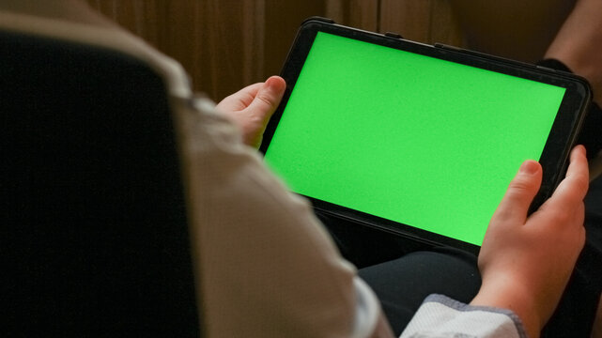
Could you figure out which of the tablet located at (x=415, y=130) and the spot at pixel (x=577, y=50) is farther away?
A) the spot at pixel (x=577, y=50) B) the tablet located at (x=415, y=130)
A
Estimate how far from the lens the spot at pixel (x=548, y=27) is.
A) 106 in B) 51 in
B
Where along the depth axis is the spot at pixel (x=165, y=129), counting from the camera?
A) 9 in B) 20 in
B
Would you say the spot at pixel (x=216, y=232) sits under 10 in away from the camera?
A) No B) Yes
A
Taking depth into account, what's the distance between the spot at pixel (x=577, y=50) and the tablet located at (x=415, y=130)?
A) 7 in B) 14 in C) 29 in
B
